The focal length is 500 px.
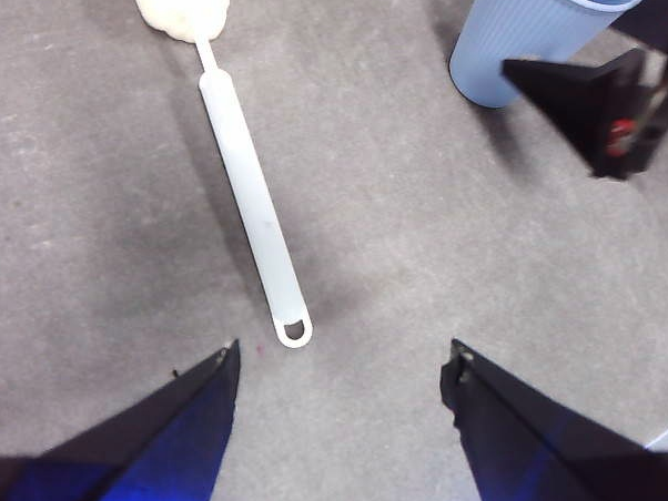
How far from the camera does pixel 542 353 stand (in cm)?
29.9

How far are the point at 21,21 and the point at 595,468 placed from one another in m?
0.36

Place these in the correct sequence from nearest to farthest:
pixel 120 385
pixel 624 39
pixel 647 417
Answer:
pixel 120 385, pixel 647 417, pixel 624 39

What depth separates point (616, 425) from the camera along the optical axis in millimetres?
294

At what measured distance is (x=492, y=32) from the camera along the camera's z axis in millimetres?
306

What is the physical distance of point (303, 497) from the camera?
9.74 inches

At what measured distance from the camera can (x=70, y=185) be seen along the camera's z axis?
0.28m

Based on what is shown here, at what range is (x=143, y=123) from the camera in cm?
29.6

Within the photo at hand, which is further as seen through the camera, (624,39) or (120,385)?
(624,39)

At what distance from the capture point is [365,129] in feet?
1.07

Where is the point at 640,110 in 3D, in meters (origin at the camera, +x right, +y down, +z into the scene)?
(0.158, -0.072, 0.258)

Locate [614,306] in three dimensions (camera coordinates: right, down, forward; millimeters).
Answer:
(179, 36, 320)

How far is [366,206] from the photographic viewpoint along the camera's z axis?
12.13 inches

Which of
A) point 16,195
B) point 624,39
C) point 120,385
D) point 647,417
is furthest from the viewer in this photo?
point 624,39

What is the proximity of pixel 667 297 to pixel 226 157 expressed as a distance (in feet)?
0.97

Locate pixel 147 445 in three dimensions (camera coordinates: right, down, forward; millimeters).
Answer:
(-31, 32, 84)

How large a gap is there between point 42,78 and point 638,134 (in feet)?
1.08

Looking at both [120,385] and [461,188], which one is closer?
[120,385]

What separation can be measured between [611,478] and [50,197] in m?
0.28

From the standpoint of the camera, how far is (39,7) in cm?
30.9

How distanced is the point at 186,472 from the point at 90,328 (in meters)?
0.18

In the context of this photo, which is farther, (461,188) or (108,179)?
(461,188)

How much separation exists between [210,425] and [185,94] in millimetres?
247
